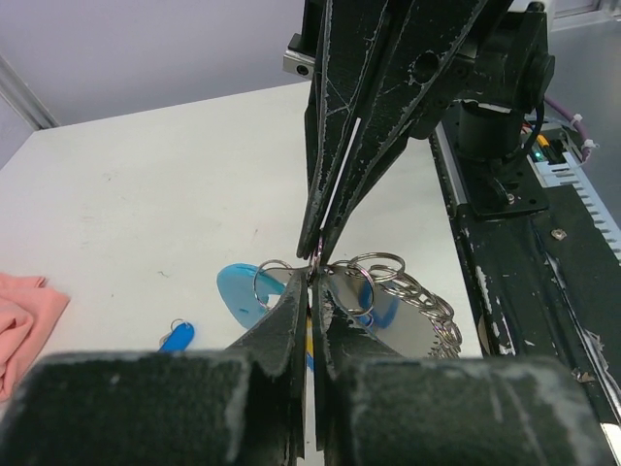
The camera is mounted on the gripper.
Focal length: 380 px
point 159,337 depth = 0.359 meters.
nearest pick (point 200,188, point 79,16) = Point 200,188.
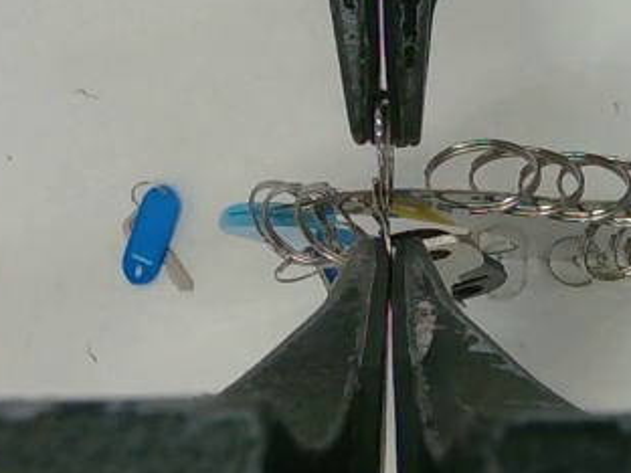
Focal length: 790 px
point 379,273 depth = 0.122 meters.
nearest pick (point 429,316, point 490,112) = Point 429,316.
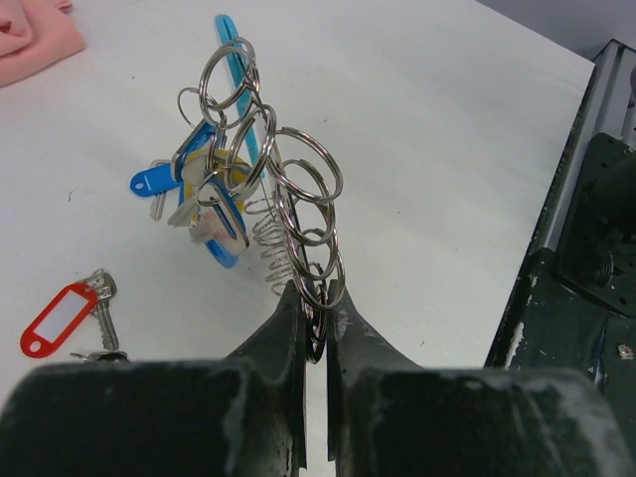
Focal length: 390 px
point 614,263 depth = 0.315 meters.
